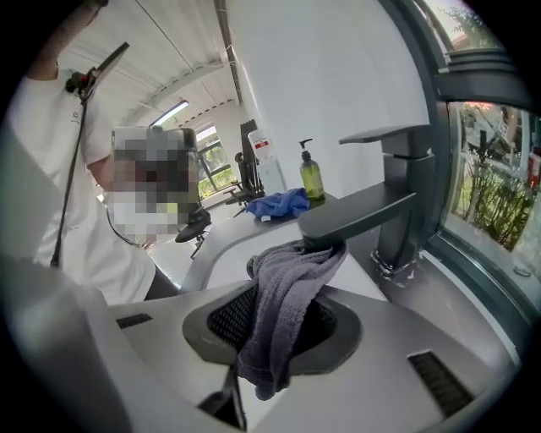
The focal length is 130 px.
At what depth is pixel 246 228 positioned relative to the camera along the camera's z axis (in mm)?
409

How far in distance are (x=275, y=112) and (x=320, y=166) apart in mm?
693

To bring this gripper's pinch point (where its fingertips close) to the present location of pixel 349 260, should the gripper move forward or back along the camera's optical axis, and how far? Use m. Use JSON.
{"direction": "forward", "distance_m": 0.081}

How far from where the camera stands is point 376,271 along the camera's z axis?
146mm

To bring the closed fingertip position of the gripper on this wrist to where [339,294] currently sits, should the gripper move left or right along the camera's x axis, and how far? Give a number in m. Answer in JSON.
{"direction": "right", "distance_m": 0.047}

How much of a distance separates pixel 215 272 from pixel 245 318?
0.24 meters

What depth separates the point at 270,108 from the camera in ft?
3.03

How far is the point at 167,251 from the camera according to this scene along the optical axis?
2479 millimetres

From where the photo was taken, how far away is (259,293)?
0.09 meters

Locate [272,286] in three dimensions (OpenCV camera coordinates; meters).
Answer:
(-0.001, 0.048, 0.084)

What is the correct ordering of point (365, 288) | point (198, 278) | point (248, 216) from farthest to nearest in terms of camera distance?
point (248, 216) > point (198, 278) > point (365, 288)

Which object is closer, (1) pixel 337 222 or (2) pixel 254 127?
(1) pixel 337 222

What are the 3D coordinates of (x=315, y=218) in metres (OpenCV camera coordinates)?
(0.036, 0.000, 0.107)

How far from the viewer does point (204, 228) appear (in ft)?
6.04

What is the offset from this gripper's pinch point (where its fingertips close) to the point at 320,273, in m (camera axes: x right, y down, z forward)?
(0.042, -0.012, -0.020)

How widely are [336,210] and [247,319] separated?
0.382 ft

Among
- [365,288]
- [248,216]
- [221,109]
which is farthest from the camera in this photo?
[221,109]

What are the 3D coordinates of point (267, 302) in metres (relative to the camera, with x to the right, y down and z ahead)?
(-0.004, 0.057, 0.078)

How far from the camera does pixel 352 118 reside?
0.853 ft

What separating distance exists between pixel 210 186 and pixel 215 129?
6.158 feet

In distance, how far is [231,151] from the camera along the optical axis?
341.7 cm

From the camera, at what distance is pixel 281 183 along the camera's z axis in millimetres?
1872

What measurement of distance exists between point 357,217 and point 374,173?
1.007 ft

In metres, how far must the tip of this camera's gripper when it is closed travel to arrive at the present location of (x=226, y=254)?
0.26

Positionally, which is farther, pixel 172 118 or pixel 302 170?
pixel 172 118

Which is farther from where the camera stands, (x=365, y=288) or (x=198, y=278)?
(x=198, y=278)

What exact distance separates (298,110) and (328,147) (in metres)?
0.28
